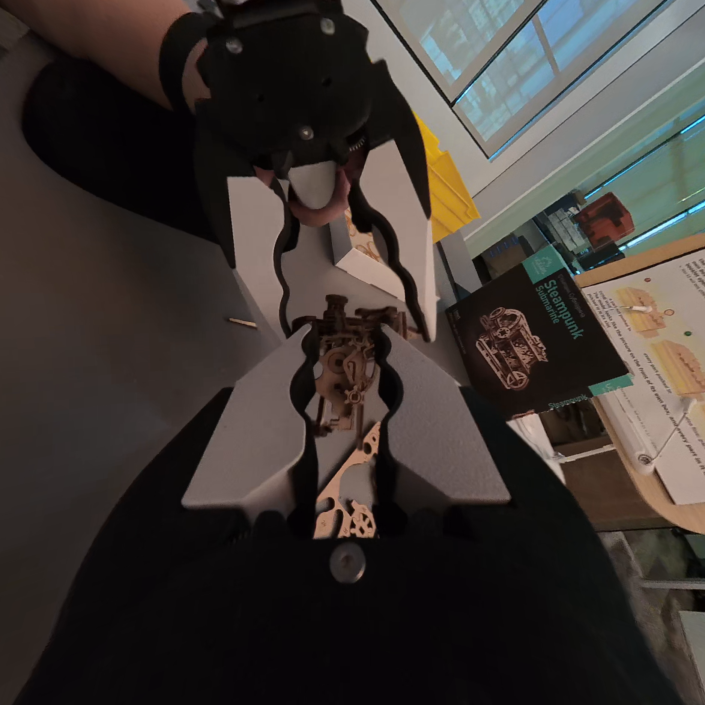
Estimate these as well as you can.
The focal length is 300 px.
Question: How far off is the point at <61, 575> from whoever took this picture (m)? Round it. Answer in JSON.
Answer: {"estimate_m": 0.12}

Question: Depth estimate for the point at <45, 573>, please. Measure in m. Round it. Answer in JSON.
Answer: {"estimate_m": 0.12}

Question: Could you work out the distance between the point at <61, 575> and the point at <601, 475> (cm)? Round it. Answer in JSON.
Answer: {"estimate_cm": 292}

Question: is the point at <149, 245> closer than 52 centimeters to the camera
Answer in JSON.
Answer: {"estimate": true}

